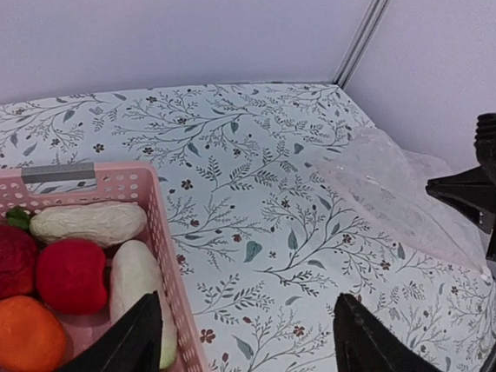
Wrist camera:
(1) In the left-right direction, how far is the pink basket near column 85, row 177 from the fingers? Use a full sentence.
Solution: The left-right offset of the pink basket near column 85, row 177 with respect to the end effector is 16.5 centimeters left.
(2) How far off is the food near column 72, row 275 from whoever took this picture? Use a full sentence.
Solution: Measured from the camera, the food near column 72, row 275 is 20.6 centimeters away.
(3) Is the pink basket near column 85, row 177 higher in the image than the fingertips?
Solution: Yes.
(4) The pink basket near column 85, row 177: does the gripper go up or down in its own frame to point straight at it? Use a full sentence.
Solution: To aim directly at the pink basket near column 85, row 177, the end effector must shift, in its own frame, down.
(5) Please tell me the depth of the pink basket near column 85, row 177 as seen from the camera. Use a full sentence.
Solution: The camera is separated from the pink basket near column 85, row 177 by 27.0 centimeters.
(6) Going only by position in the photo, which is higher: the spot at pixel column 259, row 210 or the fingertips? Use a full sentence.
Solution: In the photo, the spot at pixel column 259, row 210 appears higher than the fingertips.
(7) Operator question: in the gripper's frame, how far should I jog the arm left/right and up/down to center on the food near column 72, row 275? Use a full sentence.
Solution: Aligning the claw with the food near column 72, row 275 in the tool frame takes 14.7 centimeters left and 8.9 centimeters down.
